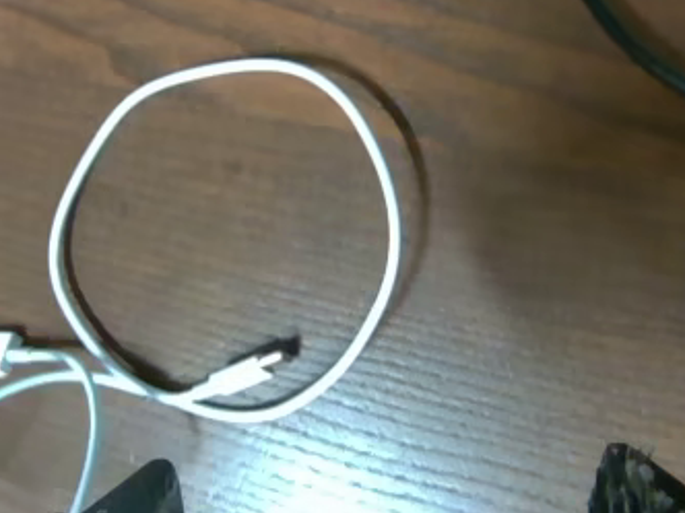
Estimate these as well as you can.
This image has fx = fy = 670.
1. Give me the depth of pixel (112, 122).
0.211 metres
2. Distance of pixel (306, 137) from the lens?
0.196 metres
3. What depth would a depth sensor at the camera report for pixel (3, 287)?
0.222 metres
